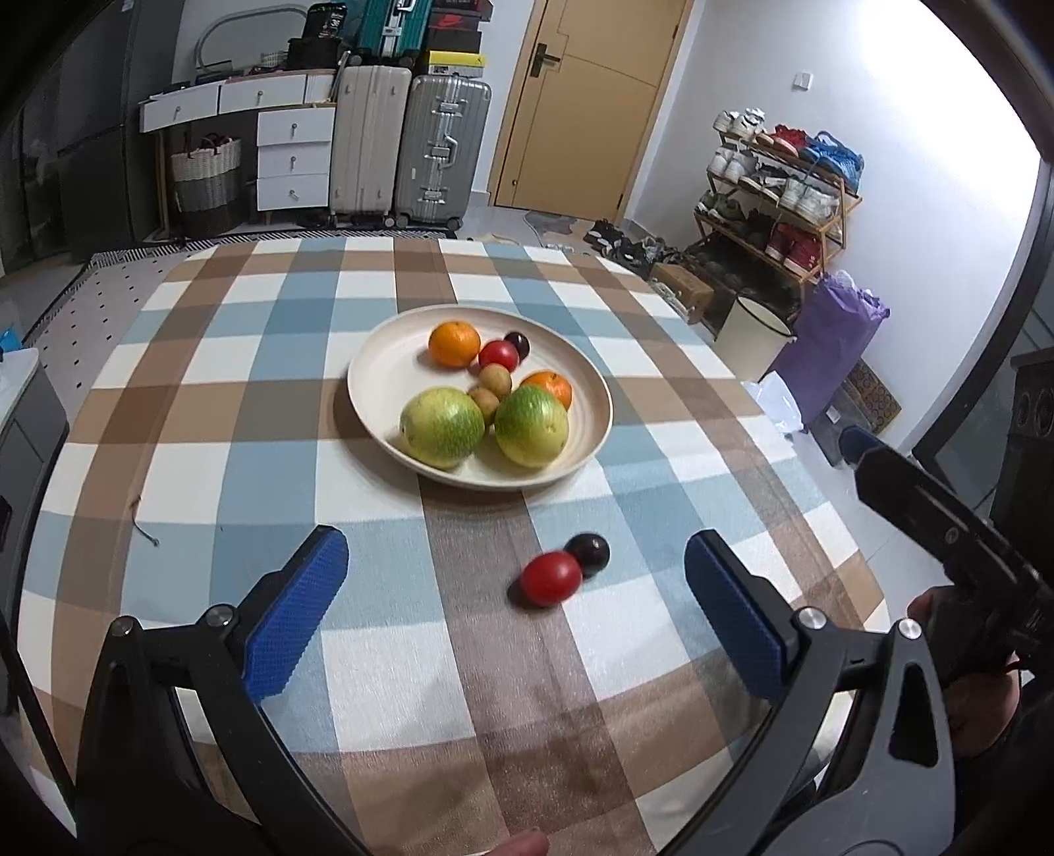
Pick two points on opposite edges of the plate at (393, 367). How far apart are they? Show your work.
Real size ≈ 19.3 cm
Edge pixels: (347, 377), (611, 419)
Apparent size = √((611 − 347)² + (419 − 377)²) = 267 px
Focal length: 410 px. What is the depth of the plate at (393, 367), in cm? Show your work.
Distance from the camera = focal length × real size ÷ apparent size = 410 × 19.3 ÷ 267 = 29.6 cm
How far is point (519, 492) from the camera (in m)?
0.26
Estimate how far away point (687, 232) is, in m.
1.98
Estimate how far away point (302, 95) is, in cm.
109.1
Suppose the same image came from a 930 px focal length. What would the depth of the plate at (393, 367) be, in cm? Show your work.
Distance from the camera = focal length × real size ÷ apparent size = 930 × 19.3 ÷ 267 = 67.2 cm
